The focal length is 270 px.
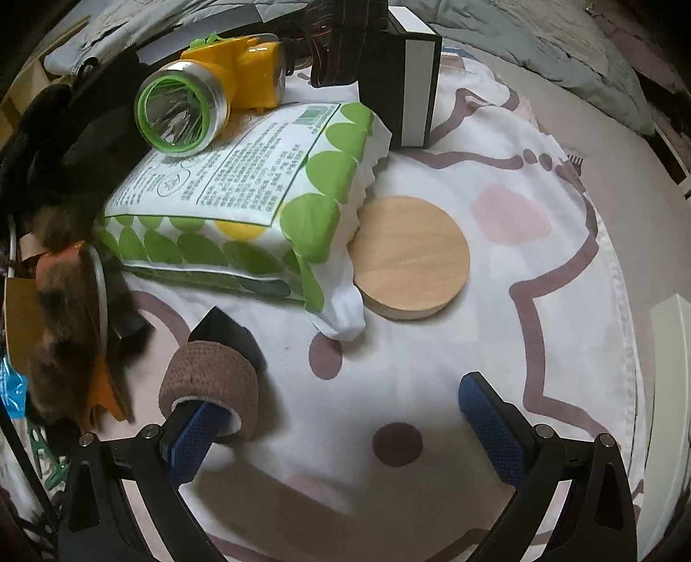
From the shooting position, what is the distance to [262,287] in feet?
0.384

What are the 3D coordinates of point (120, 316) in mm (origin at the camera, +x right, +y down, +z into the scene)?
(-132, 11, 112)

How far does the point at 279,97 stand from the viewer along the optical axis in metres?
0.118

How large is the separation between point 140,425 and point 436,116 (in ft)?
1.004

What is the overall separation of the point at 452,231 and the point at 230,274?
11.3 cm

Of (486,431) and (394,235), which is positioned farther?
(394,235)

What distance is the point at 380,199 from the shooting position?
0.138 metres

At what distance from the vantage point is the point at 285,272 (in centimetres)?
10.0

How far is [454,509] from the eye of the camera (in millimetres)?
97

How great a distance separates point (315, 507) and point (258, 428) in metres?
0.049

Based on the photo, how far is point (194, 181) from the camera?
0.091 metres

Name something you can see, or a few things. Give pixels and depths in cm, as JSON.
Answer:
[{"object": "green-dotted packet", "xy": [242, 199], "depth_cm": 8.5}, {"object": "round wooden coaster", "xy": [410, 255], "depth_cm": 12.7}, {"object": "yellow flashlight", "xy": [203, 104], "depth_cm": 7.7}, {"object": "brown bandage roll", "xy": [212, 376], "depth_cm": 8.3}, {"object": "black-and-white box", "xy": [402, 91], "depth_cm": 12.4}]

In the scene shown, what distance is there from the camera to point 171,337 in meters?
0.124

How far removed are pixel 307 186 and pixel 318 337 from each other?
69mm

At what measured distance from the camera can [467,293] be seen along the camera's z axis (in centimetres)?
13.4

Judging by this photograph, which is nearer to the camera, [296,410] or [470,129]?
[296,410]

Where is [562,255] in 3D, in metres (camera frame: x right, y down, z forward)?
(0.139, -0.027, 0.130)

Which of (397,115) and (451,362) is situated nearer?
(451,362)
